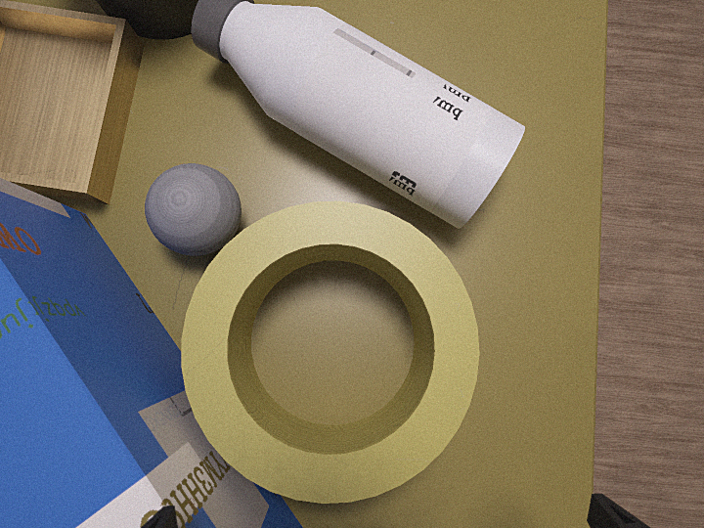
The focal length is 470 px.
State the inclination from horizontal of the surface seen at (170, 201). Approximately 10 deg
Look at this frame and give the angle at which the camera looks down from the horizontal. Approximately 83 deg
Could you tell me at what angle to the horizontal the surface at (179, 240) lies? Approximately 53 deg
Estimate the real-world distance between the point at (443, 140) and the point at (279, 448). Approximately 12.9 centimeters
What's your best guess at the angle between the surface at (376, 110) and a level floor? Approximately 23 deg
